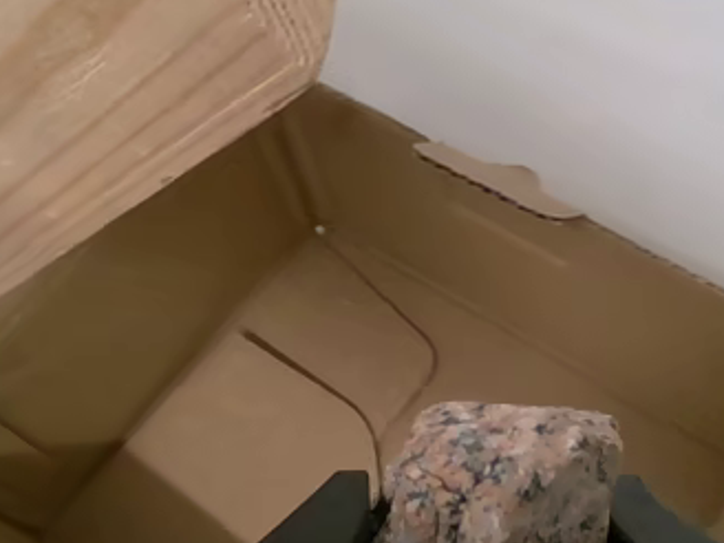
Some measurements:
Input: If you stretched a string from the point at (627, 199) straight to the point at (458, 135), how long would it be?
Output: About 92 mm
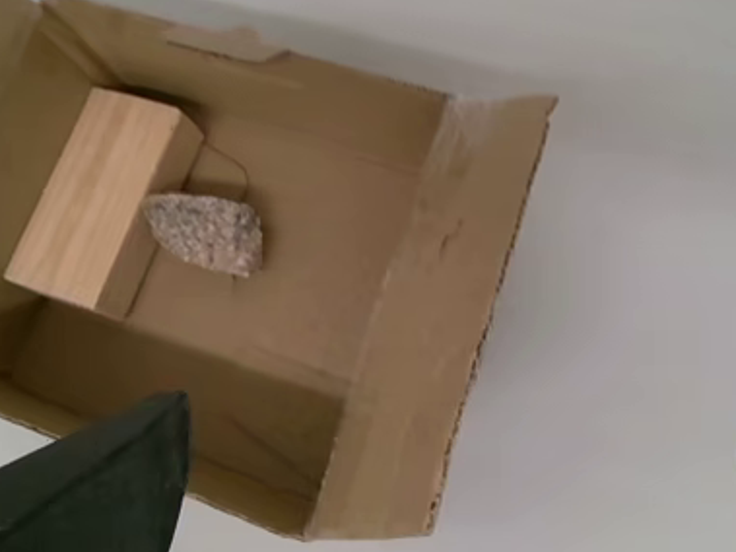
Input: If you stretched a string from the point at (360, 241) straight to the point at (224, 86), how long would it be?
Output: About 115 mm
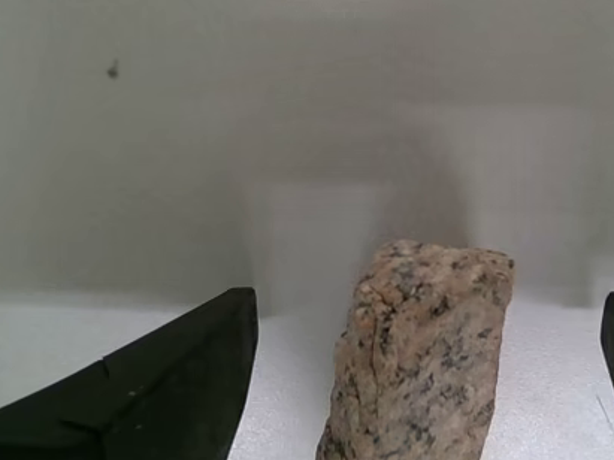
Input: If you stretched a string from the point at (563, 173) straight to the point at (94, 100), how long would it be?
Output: About 93 mm
